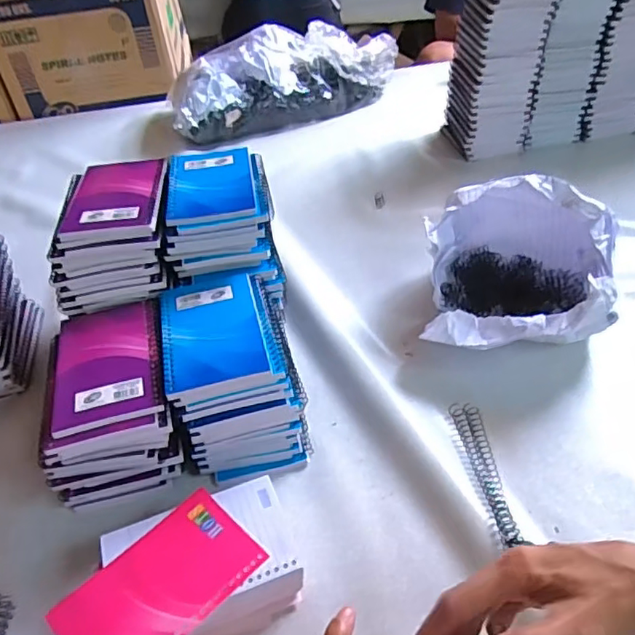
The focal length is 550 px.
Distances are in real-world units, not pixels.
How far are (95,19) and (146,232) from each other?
849 millimetres

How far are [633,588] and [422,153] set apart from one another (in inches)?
30.14

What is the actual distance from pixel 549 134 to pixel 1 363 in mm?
839

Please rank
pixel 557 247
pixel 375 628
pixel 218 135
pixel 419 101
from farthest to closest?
1. pixel 419 101
2. pixel 218 135
3. pixel 557 247
4. pixel 375 628

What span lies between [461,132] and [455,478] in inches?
24.21

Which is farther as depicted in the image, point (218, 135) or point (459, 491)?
point (218, 135)

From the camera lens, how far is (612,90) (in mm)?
868

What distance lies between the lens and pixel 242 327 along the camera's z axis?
46.5cm

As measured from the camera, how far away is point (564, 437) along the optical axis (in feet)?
1.603

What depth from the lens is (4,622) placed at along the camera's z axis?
398 mm

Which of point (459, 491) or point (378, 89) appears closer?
point (459, 491)

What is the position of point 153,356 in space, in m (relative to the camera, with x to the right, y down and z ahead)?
(-0.133, 0.032, 0.450)

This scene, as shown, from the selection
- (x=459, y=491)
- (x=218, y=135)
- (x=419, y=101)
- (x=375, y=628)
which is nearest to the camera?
(x=375, y=628)

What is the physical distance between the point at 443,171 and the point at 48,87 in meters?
0.855

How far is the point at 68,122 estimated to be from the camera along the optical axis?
1.177m

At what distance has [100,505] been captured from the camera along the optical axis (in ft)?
1.593

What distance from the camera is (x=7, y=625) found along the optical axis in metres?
0.398

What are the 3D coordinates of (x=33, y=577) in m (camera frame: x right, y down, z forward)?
(-0.222, 0.202, 0.432)

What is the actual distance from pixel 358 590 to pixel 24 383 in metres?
0.403

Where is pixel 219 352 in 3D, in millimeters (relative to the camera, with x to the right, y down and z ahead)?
(-79, 28, 445)

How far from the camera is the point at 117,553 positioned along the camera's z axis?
400 mm

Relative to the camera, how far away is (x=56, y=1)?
1068 mm

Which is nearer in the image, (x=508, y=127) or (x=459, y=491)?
(x=459, y=491)
